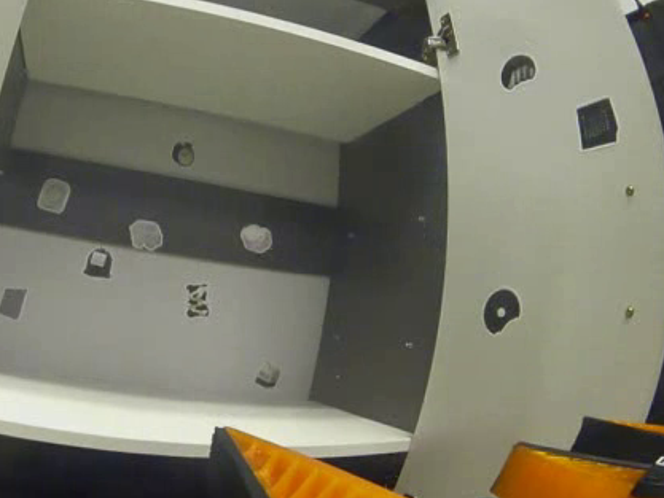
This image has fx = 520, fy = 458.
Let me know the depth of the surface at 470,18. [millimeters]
514mm.
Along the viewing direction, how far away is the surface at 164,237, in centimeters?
It's about 66.2cm away.
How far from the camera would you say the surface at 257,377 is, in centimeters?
I'd estimate 71.8cm.
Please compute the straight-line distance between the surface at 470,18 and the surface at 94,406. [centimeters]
Roughly 61.8cm in a straight line.
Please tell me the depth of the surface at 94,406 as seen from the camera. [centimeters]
That's 45.7cm.
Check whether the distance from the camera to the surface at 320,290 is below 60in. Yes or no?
Yes.
